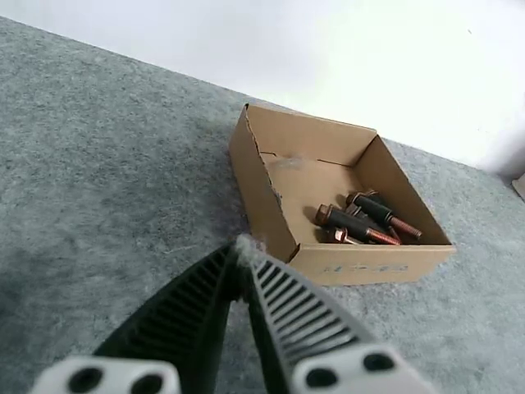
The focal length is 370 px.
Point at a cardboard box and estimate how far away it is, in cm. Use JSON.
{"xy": [296, 162], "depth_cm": 37.3}
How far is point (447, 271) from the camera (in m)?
0.346
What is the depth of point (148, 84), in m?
0.370
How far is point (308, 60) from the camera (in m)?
0.424
